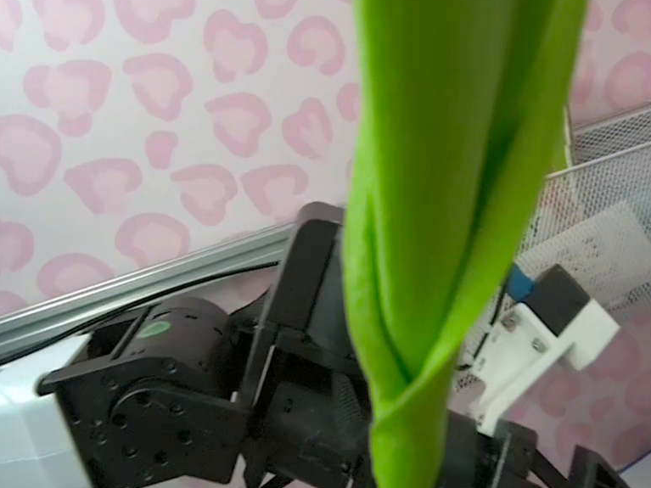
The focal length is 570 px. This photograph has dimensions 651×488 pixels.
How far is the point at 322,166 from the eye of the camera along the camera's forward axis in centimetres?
61.2

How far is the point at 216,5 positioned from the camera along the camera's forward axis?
0.57 m

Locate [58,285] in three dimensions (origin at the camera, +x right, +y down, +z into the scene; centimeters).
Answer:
(-26.8, 3.8, 61.7)

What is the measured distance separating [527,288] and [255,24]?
39.8 centimetres

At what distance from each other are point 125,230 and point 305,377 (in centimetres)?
39.3

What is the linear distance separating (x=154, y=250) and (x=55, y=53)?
0.20 meters

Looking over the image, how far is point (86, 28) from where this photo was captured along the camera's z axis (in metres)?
0.56

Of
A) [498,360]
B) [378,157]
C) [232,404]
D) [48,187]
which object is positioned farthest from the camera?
[48,187]

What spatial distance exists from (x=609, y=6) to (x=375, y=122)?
65.5 cm

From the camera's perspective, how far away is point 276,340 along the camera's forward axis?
0.26 m

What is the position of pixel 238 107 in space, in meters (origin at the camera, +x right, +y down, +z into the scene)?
(-0.085, -0.131, 0.591)

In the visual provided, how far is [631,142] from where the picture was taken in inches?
23.03

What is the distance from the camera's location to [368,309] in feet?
0.25

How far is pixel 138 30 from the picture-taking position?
567 millimetres

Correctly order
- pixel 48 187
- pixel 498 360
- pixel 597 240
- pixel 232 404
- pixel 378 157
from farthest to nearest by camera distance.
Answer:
pixel 48 187, pixel 597 240, pixel 498 360, pixel 232 404, pixel 378 157

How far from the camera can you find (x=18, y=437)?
259 millimetres

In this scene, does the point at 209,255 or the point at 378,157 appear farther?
the point at 209,255

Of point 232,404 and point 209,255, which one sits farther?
point 209,255

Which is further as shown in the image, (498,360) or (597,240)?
(597,240)

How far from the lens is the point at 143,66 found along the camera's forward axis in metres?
0.57

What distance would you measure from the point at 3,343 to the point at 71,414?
0.40m

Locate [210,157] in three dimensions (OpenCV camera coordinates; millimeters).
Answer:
(-115, -84, 601)

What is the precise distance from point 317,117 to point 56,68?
9.89 inches
